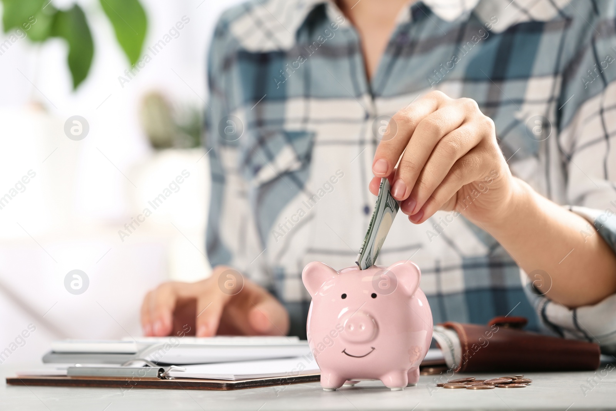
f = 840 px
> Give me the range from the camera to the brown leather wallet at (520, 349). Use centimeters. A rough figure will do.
68 centimeters from the camera.
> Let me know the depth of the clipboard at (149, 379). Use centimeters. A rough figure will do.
The depth is 64 centimeters.
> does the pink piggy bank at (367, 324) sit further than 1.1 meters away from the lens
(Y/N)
N
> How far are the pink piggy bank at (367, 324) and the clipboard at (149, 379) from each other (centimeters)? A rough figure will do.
17 centimeters
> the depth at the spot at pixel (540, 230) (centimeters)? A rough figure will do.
Maybe 73 centimeters.
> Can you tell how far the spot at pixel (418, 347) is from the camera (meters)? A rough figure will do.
Estimated at 0.61 meters.
